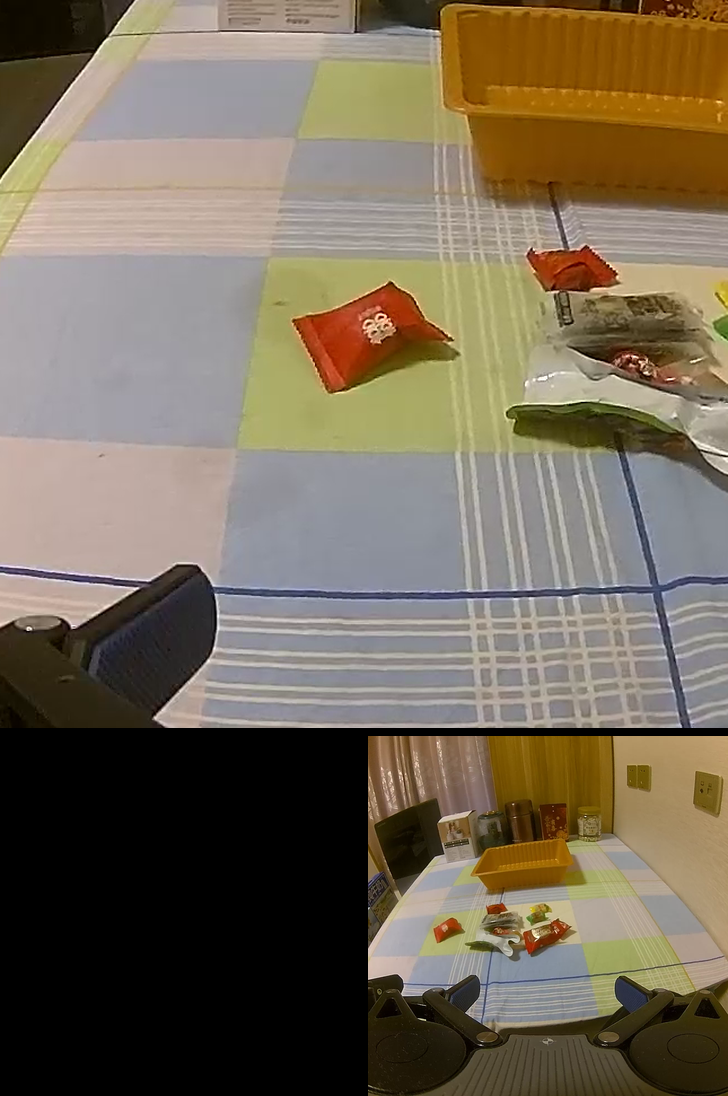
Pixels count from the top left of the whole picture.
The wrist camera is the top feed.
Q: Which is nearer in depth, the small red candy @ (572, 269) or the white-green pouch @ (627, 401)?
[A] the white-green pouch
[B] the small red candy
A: A
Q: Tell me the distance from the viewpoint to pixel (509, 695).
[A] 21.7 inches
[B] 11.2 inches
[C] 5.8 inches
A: B
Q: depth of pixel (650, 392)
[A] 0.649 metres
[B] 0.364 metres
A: B
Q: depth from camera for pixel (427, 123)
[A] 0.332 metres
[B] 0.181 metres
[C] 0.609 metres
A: C
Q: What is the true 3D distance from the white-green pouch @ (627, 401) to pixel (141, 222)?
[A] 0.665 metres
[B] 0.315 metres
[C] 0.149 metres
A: B
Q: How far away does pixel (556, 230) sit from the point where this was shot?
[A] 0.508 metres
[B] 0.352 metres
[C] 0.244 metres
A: A
